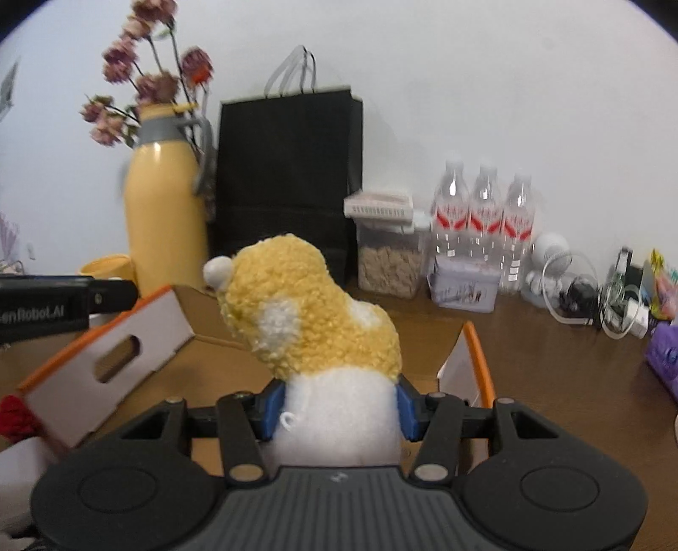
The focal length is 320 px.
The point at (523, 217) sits 46.3 cm from the camera.
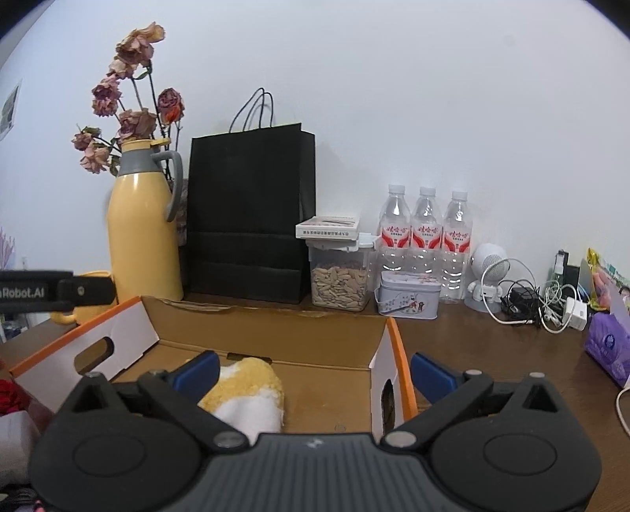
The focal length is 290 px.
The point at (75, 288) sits 11.1 cm from the camera.
